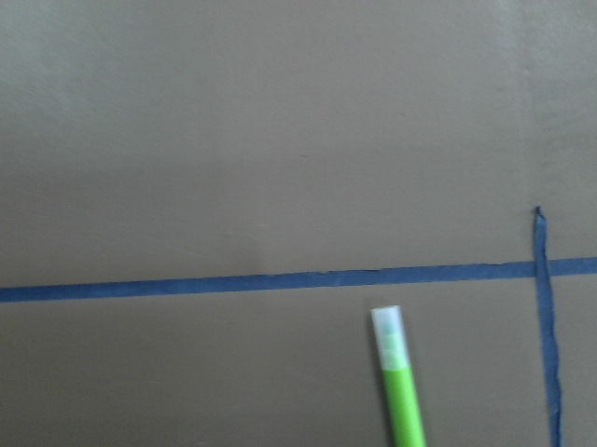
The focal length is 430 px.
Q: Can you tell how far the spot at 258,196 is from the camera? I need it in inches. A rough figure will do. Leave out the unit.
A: 11
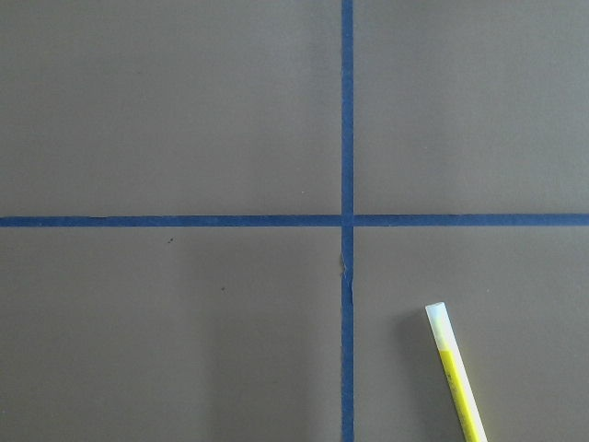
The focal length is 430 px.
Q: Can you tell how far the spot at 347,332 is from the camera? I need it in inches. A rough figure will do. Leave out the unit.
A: 14
